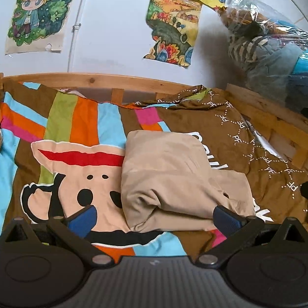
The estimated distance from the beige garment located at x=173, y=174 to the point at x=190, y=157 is 125 mm.
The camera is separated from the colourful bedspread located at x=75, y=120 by 524 mm.
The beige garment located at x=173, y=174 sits 304 mm from the camera.
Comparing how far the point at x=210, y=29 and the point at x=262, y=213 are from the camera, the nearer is the point at x=262, y=213.
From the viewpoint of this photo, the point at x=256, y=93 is 708 mm away.
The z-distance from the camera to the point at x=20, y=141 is 333 mm.
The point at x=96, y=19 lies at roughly 558 mm from the camera.
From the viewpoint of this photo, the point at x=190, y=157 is 415 mm away.
